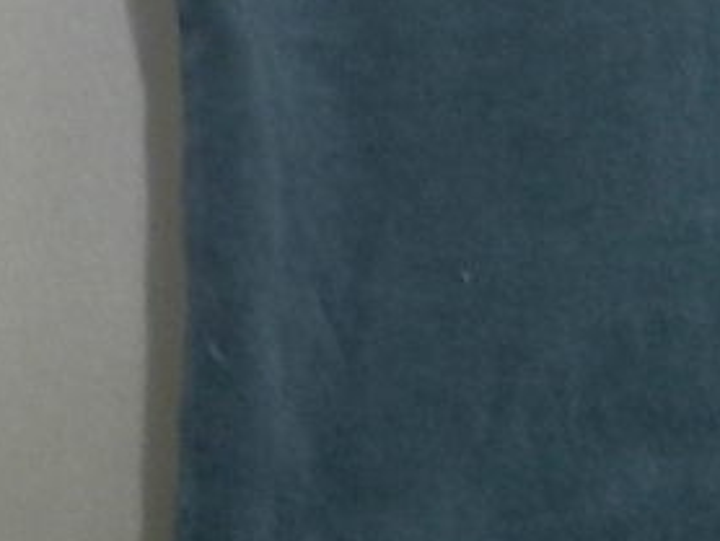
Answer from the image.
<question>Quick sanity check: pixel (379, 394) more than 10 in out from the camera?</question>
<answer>No</answer>
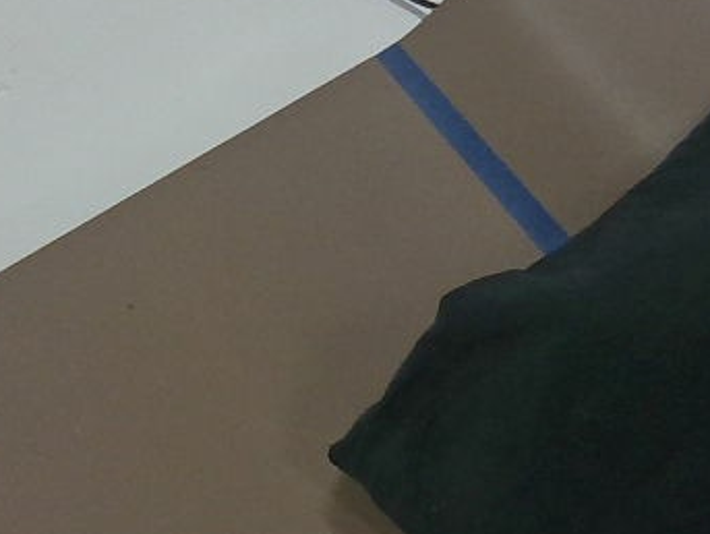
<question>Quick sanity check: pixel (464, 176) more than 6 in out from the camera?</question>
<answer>Yes</answer>
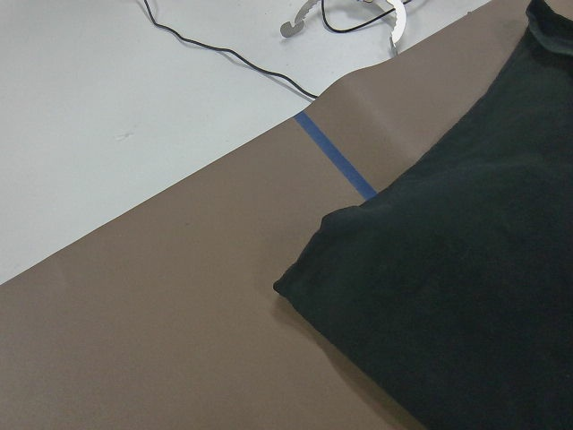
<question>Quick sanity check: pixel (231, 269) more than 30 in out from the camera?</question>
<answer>No</answer>
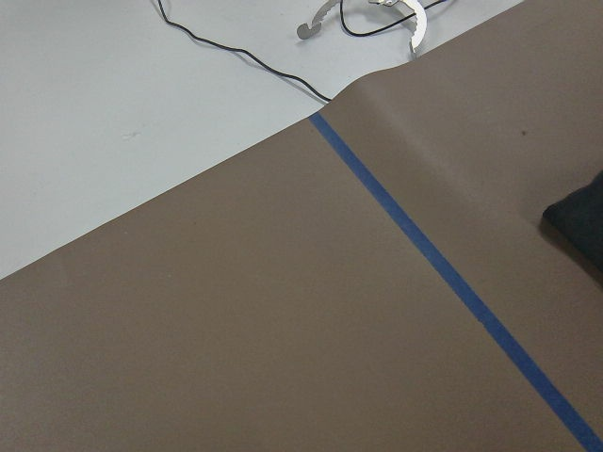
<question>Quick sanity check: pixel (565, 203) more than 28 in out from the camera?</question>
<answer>No</answer>
